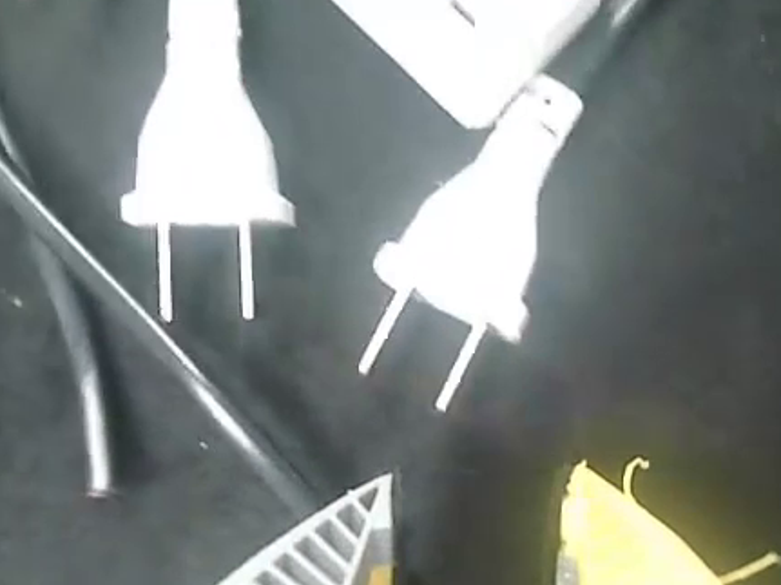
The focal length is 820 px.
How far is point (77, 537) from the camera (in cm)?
14.1
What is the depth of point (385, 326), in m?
0.123
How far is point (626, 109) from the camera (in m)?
0.129
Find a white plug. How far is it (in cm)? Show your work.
Position in the image: (464, 256)
Edge pixels: (411, 221), (535, 254)
Size in pixels = sqrt((535 - 411)^2 + (254 - 221)^2) = 128 px
Actual size: about 1.9 cm
Depth = focal length * actual size / size in pixels = 820 * 1.9 / 128 = 12.2 cm
